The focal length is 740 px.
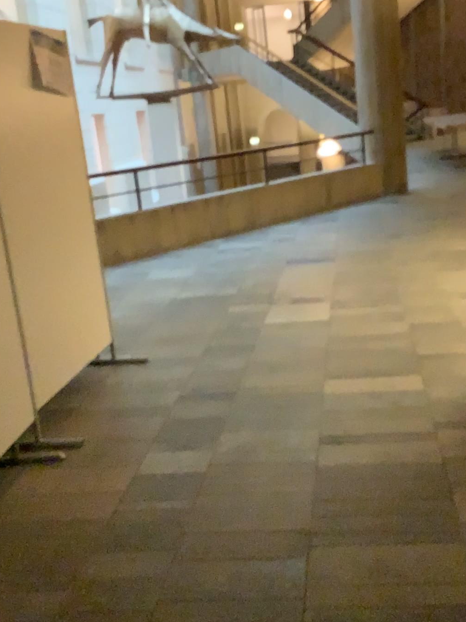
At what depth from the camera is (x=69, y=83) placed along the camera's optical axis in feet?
13.9

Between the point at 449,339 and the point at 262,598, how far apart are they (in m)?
2.39

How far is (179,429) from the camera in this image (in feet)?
11.6

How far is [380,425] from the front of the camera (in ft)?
10.9

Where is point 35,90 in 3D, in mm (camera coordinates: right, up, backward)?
(-992, 1105, -3714)

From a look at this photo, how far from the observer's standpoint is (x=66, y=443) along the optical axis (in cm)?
350

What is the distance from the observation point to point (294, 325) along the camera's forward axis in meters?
4.91

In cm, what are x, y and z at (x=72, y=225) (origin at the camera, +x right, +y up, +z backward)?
(-88, 47, -413)

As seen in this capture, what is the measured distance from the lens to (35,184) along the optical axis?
12.0 ft

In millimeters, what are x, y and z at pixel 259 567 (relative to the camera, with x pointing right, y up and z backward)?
(87, -821, -2451)

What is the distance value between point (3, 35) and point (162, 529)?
2274mm

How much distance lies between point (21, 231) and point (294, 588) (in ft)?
6.65

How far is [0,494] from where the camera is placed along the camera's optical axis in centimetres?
310

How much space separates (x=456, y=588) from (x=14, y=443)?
6.78ft

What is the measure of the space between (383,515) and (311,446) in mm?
622

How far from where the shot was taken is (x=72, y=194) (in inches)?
163

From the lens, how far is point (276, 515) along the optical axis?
2733 millimetres
